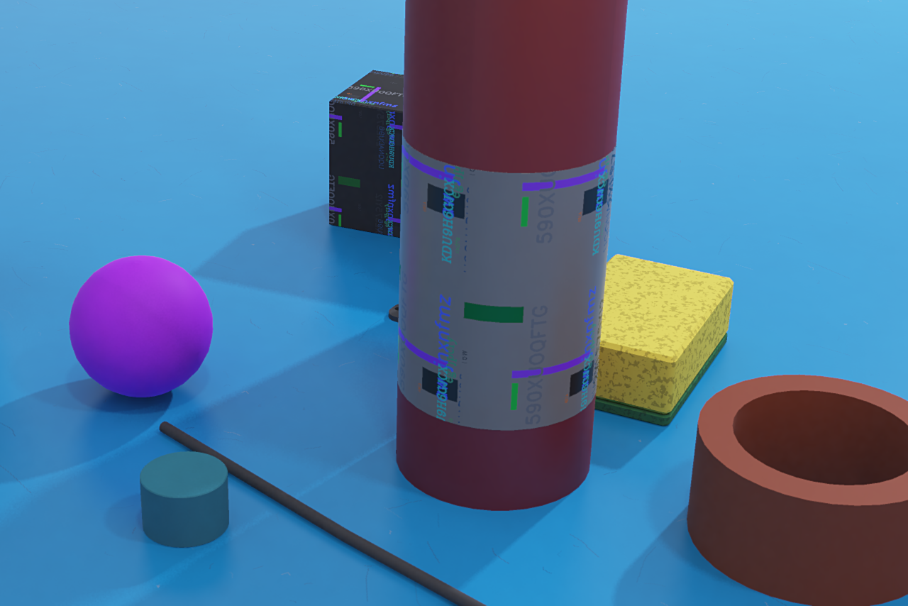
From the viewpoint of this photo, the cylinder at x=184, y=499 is 0.657 meters away.
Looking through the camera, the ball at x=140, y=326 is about 0.737 meters away.
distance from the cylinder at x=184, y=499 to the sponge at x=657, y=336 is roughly 0.243 meters
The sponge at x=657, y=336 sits 0.771 meters from the camera.
